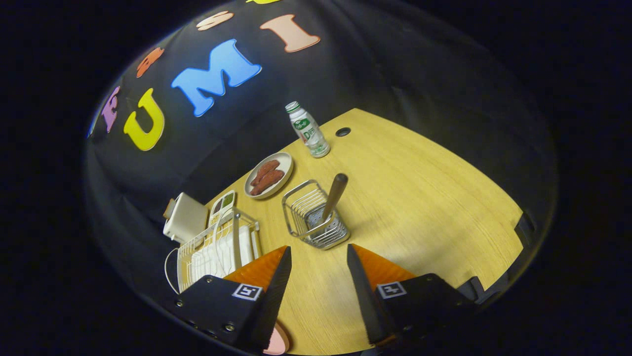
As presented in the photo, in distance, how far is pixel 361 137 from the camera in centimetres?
45.9

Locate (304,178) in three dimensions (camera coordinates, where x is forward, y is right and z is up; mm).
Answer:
(441, -43, 18)

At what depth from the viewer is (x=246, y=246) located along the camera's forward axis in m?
0.35

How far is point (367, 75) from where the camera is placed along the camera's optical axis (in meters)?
0.55

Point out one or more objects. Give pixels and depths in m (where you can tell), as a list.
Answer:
- white dish rack (217, 249): 0.389 m
- small tray (223, 201): 0.566 m
- spoon (334, 195)
- wire basket (316, 220)
- white box (186, 217): 0.448 m
- wooden table (419, 198): 0.245 m

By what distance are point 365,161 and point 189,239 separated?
670 mm

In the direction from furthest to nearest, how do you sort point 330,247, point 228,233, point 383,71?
point 383,71
point 228,233
point 330,247

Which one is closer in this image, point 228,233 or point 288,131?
point 228,233

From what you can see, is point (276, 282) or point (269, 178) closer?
point (276, 282)

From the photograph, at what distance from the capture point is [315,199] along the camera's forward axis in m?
0.33

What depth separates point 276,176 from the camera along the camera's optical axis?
494 millimetres

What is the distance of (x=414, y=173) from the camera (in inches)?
11.19

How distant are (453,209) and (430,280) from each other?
0.20 metres

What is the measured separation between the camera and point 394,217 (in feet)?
0.81

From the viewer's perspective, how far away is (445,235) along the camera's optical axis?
17.7cm

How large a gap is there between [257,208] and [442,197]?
46.0cm

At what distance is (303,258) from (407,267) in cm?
18.4

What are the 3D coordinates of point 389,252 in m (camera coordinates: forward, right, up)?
(0.209, 0.104, -0.118)
